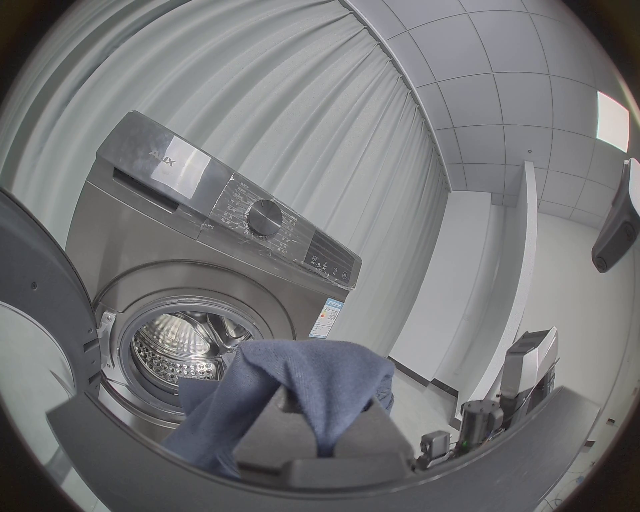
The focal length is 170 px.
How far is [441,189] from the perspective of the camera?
222.8cm

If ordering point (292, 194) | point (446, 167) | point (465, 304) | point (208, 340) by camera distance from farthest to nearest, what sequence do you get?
point (446, 167) → point (465, 304) → point (292, 194) → point (208, 340)

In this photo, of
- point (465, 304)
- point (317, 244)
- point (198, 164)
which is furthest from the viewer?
point (465, 304)

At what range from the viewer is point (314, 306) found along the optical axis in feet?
1.29

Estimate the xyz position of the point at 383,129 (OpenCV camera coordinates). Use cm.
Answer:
(51.5, -102.2, 116.7)

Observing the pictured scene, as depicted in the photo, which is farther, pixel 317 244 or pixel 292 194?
pixel 292 194

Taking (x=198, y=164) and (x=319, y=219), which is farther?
(x=319, y=219)

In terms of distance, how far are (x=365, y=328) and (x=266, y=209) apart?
1517mm

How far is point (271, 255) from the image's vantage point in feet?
0.99

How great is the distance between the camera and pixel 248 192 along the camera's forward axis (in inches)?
10.27

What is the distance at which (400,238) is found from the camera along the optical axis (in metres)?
1.55

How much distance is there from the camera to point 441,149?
1920mm

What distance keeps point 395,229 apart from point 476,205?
6.653ft

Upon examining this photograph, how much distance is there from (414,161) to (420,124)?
60.7cm

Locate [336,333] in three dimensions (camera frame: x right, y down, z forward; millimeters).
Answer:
(132, 604, 1265)

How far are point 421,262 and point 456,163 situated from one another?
163.0 centimetres

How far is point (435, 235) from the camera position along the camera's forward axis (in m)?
2.26

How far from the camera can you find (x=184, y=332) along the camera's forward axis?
478 mm

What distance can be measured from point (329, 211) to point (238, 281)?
79.1cm

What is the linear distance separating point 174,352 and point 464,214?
11.276ft

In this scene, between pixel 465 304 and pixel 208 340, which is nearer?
pixel 208 340

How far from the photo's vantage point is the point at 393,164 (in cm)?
130.6

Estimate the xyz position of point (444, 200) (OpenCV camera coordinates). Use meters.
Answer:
(2.022, -0.881, 2.373)
